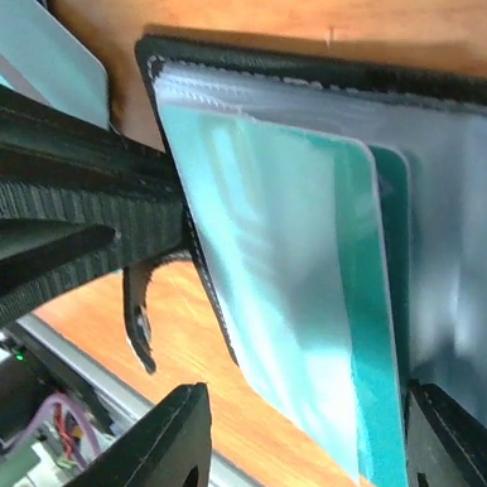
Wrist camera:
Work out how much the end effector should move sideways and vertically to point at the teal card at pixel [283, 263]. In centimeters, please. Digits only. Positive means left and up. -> (0.5, 2.5)
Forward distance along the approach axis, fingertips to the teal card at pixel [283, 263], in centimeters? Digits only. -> 1.4
